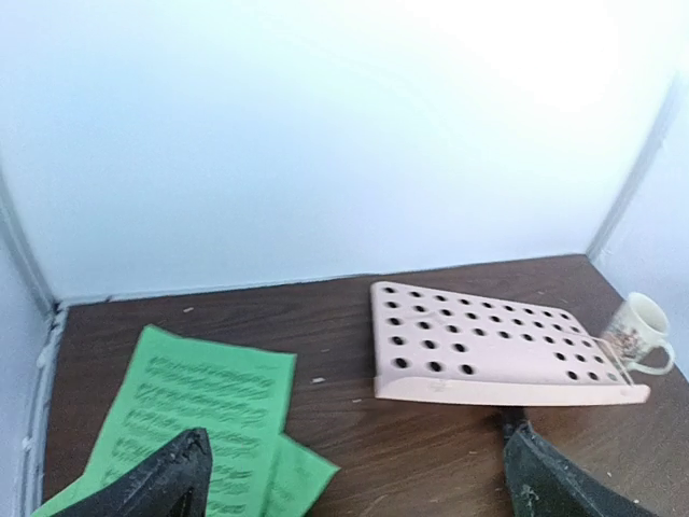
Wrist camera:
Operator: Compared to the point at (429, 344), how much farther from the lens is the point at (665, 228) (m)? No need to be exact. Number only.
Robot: 0.16
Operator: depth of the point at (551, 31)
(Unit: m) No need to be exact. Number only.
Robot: 0.41
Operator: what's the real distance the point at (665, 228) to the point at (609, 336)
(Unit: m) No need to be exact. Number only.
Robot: 0.39
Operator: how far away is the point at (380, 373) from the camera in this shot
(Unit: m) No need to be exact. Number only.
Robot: 0.39
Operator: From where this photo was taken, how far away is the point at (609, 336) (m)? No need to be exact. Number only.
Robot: 0.49
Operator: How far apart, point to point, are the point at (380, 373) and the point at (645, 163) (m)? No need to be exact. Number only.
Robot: 0.79
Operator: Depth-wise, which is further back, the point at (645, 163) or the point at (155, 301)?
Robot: point at (645, 163)
